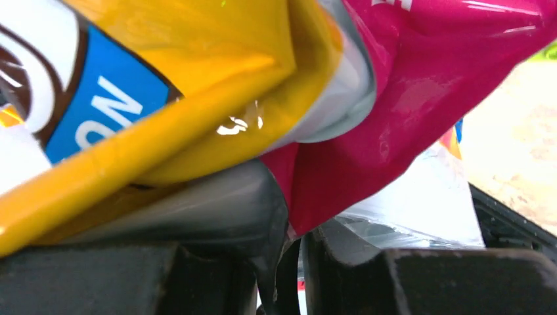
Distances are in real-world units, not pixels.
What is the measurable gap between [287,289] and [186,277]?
0.070 m

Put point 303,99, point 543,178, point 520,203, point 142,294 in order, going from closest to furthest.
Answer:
point 142,294
point 303,99
point 543,178
point 520,203

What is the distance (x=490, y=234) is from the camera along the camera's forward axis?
36.3cm

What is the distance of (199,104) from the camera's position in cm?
4.9

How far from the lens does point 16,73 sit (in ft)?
0.160

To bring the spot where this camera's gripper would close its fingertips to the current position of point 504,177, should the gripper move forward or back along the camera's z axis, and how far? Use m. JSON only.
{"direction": "forward", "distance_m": 0.162}

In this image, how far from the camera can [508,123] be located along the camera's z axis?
25.7cm

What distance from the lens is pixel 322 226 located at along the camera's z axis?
0.096 metres

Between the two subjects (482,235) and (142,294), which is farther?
(482,235)

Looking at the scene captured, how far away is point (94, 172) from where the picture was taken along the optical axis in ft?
0.154

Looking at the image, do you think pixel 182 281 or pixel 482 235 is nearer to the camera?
pixel 182 281

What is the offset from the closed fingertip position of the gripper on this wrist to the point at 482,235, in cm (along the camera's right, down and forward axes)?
(26.2, 7.1, 22.1)

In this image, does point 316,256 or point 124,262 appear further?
point 316,256

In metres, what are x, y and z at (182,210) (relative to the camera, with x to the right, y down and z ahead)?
(-0.022, 0.011, 0.062)

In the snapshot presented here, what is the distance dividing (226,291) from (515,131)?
307mm

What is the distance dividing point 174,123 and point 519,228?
17.62 inches

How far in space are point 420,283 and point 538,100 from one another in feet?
0.932

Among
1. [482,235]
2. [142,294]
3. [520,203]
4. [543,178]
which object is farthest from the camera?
[482,235]

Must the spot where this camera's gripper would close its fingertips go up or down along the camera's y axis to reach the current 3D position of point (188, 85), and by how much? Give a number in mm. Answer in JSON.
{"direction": "up", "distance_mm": 39}

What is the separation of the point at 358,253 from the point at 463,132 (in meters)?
0.271

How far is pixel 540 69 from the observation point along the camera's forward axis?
21.1 centimetres

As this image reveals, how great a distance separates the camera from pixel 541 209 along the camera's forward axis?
0.328m

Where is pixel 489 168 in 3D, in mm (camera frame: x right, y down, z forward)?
(225, 8, 309)

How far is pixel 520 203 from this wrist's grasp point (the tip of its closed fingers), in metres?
0.337

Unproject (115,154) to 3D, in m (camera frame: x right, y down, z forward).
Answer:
(-0.029, -0.001, 0.048)

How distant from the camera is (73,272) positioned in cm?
3.2

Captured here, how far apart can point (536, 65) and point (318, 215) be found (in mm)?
232
